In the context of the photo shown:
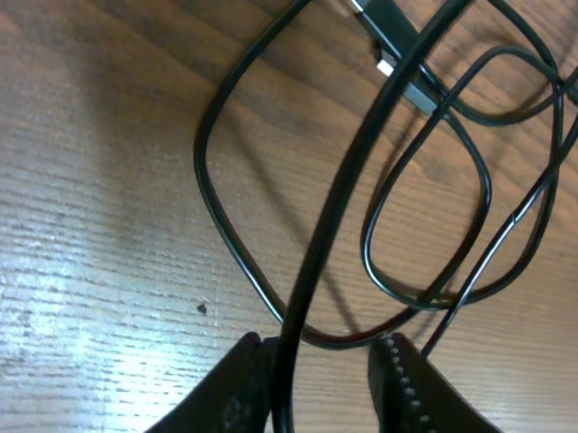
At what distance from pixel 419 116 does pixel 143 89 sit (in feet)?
0.38

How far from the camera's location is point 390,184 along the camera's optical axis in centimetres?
17.7

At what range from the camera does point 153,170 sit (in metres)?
0.14

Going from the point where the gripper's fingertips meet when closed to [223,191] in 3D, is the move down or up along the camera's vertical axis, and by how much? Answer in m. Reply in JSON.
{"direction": "up", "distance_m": 0.043}

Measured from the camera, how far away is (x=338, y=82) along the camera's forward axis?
0.16 m

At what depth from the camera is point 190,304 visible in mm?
161

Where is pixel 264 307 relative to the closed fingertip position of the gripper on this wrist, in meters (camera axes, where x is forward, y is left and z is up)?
(0.077, 0.019, -0.006)

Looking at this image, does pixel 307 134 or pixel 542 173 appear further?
pixel 542 173

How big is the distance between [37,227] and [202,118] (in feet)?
0.22

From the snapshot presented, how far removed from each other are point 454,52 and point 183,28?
0.12 metres

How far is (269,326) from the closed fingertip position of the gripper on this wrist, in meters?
0.08

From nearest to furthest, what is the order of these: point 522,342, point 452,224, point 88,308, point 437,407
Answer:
point 437,407 < point 88,308 < point 452,224 < point 522,342

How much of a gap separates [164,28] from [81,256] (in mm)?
84

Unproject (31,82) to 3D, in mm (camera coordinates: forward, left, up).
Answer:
(128, 79, 42)

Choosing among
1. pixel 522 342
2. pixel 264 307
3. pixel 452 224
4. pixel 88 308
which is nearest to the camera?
pixel 88 308

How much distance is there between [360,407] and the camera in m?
0.20

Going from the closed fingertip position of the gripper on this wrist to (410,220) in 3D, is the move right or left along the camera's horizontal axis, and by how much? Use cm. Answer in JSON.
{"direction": "right", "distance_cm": 5.2}

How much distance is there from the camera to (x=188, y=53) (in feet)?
0.46

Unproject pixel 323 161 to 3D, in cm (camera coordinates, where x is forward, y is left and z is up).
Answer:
(16.6, -1.5, 2.3)

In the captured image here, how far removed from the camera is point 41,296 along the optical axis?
0.469 ft

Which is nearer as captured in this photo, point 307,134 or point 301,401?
point 307,134

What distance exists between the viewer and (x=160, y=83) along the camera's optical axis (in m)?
0.14

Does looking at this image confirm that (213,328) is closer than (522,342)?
Yes

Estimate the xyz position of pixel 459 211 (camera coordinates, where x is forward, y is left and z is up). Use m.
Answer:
(0.197, -0.089, 0.003)

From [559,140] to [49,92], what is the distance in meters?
0.24

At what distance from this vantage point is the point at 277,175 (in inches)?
6.32

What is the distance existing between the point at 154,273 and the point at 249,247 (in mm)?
37
